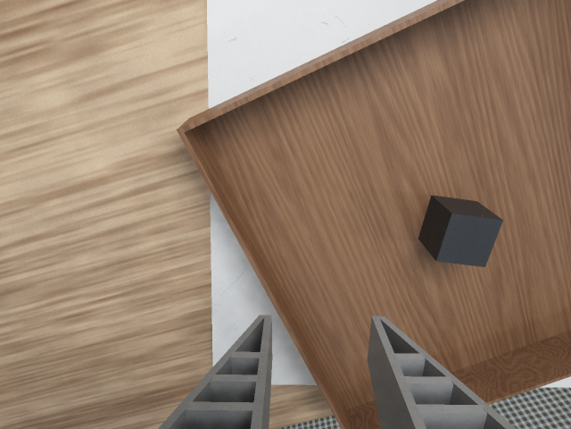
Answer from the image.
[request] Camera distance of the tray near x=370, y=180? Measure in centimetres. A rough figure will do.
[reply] 25 centimetres
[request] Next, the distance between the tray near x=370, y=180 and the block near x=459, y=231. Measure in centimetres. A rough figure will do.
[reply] 6 centimetres
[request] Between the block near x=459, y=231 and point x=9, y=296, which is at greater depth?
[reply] Point x=9, y=296
